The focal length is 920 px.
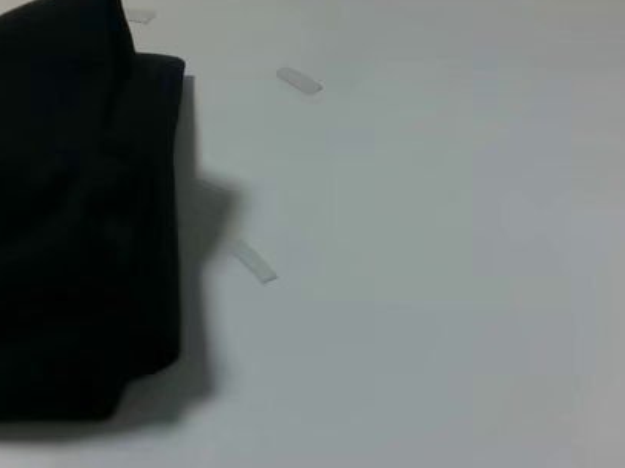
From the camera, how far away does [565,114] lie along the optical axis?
528 mm

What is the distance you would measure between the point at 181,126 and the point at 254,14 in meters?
0.117

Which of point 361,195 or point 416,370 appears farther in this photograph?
point 361,195

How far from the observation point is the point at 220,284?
443 millimetres

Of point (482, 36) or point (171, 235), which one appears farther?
point (482, 36)

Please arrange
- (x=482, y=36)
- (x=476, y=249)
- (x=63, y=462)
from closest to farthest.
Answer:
(x=63, y=462) → (x=476, y=249) → (x=482, y=36)

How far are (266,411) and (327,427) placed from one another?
27 mm

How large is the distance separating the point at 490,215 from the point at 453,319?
0.236ft

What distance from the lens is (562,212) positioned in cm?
47.6

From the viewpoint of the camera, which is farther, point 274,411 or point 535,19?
point 535,19

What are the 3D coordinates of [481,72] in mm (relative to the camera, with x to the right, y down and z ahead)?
(99, -95, 556)

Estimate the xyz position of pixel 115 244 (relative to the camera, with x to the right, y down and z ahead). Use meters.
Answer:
(-0.086, 0.005, 0.401)

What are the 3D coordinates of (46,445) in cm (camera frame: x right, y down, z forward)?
(-11.1, 8.8, 38.1)

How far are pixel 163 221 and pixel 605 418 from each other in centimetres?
21.6

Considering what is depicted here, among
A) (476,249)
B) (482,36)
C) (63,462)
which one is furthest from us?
(482,36)

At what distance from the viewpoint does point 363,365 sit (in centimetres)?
41.0

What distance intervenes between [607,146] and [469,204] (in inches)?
3.51

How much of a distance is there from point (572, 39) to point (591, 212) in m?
0.149

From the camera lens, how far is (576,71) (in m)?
0.555

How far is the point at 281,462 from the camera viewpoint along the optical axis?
1.236 feet

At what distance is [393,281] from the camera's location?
1.460 ft

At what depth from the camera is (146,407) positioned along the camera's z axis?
1.296 ft

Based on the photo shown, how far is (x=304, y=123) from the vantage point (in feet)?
1.727
